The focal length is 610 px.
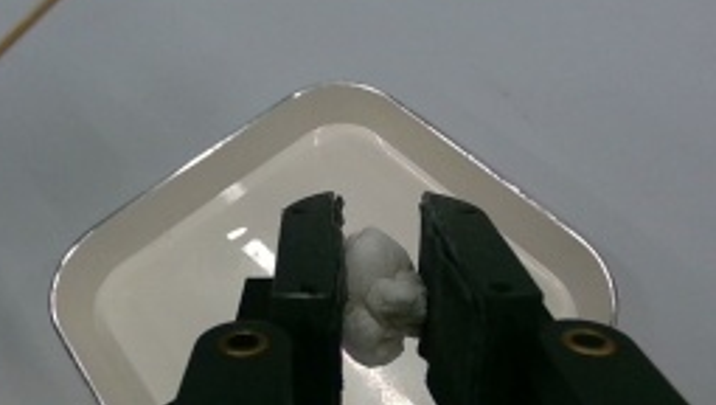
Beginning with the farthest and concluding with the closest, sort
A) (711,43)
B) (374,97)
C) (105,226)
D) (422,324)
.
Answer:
(711,43) > (374,97) > (105,226) > (422,324)

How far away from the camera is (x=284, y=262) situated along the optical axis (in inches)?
3.21

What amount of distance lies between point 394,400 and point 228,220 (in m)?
0.10

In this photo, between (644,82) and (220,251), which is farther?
(644,82)

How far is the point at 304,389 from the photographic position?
0.07 meters

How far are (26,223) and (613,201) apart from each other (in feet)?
0.77

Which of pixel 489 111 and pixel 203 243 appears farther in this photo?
pixel 489 111

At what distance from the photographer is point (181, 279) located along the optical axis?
224mm

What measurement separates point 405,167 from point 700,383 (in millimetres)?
123

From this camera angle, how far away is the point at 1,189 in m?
0.26

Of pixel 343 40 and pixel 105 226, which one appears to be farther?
pixel 343 40

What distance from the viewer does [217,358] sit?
65 mm

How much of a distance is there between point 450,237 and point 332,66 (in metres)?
0.21

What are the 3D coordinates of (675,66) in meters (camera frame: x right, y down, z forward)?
(0.136, -0.058, 0.268)

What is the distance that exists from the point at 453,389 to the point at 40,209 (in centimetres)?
22.6

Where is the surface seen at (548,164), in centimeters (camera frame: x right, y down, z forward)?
(7.4, -1.5, 24.2)

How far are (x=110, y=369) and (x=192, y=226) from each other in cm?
6.1

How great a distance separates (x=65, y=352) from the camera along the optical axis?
21.2cm

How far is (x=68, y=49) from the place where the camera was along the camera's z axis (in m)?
0.31

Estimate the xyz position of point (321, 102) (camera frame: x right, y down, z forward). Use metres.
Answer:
(-0.016, -0.042, 0.255)

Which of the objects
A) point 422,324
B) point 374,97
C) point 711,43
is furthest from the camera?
point 711,43

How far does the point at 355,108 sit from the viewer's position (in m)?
0.26

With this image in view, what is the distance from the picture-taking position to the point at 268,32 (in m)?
0.31
